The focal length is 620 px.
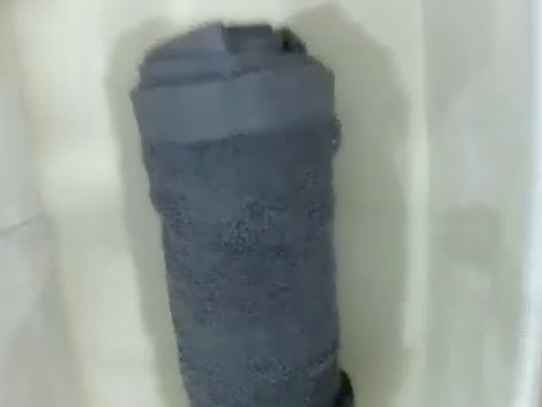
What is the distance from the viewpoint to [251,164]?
8.94 inches

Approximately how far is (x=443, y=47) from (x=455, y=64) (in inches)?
0.76

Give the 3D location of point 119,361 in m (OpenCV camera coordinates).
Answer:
(-0.084, 0.085, 0.326)

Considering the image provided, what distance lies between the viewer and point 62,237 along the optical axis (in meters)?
0.308

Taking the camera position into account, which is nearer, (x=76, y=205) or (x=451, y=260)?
(x=451, y=260)

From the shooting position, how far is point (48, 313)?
301 millimetres

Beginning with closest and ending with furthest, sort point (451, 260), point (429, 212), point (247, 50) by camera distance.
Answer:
point (247, 50)
point (451, 260)
point (429, 212)

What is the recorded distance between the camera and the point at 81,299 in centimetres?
31.7

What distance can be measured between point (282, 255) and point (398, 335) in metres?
0.111

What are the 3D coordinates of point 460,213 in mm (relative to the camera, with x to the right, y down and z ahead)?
(79, 3, 251)

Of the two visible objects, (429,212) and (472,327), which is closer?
(472,327)

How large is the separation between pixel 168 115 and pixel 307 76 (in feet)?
0.178

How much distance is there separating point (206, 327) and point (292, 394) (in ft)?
0.155

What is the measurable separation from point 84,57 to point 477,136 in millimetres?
183

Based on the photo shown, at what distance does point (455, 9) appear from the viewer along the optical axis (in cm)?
23.4

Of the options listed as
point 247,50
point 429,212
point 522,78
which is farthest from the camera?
point 429,212

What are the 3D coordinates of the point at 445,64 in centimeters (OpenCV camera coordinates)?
(7.4, -6.1, 25.8)

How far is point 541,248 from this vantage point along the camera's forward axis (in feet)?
0.545

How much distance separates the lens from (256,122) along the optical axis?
0.224 m

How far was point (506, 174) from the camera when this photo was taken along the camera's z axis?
186mm

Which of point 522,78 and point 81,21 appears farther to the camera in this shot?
point 81,21

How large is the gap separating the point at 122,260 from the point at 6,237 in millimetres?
64

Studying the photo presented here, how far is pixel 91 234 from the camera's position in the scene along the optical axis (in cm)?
30.8
